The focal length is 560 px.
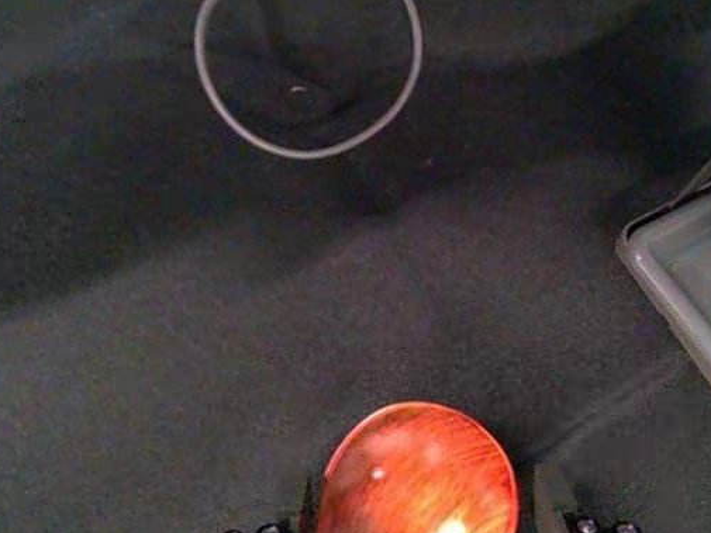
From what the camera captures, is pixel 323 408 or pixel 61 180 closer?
pixel 323 408

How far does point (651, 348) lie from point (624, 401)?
0.024 meters

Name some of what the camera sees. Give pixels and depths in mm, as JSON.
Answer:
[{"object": "spoon", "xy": [417, 498], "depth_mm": 169}]

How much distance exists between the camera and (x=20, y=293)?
234 mm

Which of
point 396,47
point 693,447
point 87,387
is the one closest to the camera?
point 693,447

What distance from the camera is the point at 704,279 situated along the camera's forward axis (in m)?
0.210

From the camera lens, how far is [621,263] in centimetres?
22.2

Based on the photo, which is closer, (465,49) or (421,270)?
(421,270)

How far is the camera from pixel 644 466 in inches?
7.53

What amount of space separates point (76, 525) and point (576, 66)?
0.939 ft

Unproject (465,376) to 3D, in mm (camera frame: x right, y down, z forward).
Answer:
(42, 42, 208)

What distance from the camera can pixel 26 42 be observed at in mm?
288

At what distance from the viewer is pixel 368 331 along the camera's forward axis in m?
0.218

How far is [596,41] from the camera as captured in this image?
269 millimetres

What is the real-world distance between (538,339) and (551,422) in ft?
0.104

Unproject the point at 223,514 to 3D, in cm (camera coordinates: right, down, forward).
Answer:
(-4.7, 8.8, 19.6)

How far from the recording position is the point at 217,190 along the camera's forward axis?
0.247 metres

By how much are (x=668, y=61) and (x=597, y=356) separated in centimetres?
15.5
